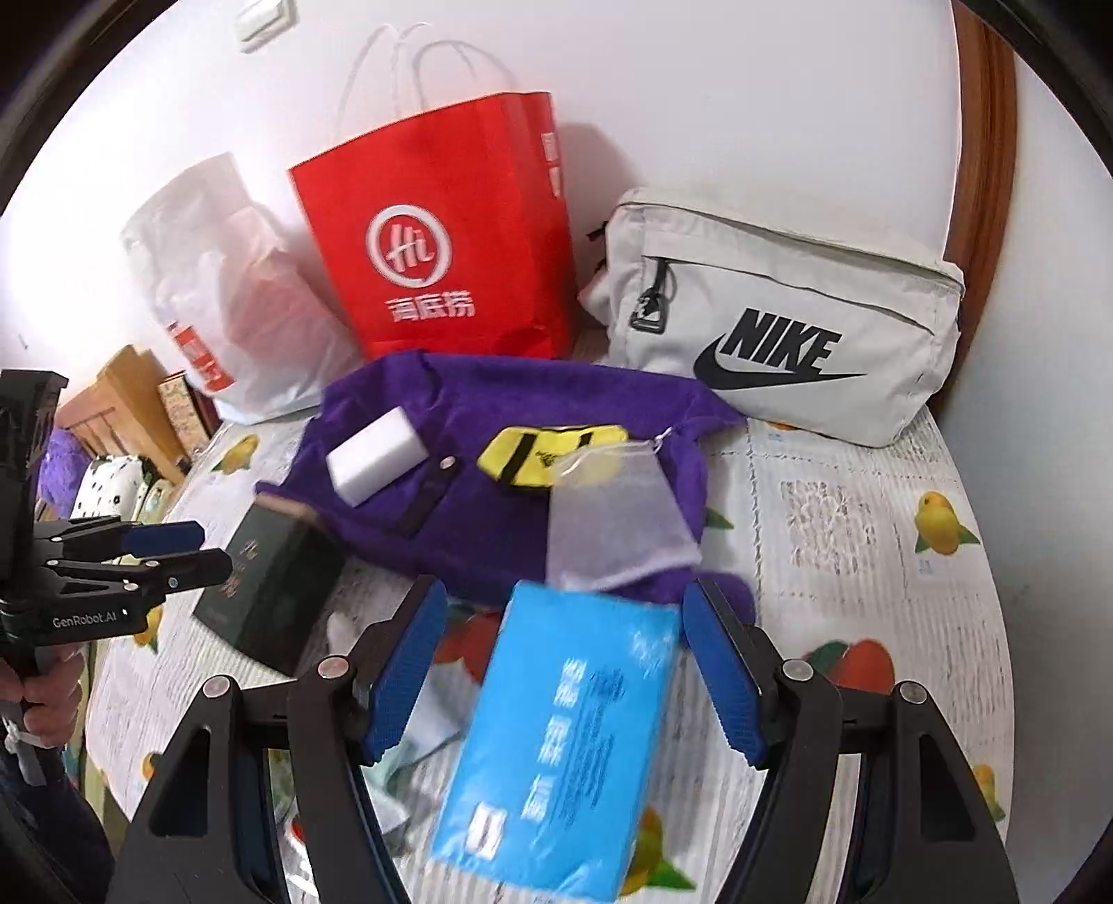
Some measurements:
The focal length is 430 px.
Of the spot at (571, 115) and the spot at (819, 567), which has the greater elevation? It's the spot at (571, 115).
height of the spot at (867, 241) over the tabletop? It's 6.4 in up.
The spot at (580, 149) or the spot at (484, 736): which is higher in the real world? It's the spot at (580, 149).
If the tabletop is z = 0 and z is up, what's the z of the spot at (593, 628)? It's 2.3 in up.
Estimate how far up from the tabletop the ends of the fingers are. The tips are 5.3 in up.
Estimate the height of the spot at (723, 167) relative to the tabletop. Its height is 7.2 in.
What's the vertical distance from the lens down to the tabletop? It's 10.1 in up.
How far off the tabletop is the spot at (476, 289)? It's 4.1 in up.
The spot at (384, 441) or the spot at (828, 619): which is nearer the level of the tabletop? The spot at (828, 619) is lower.
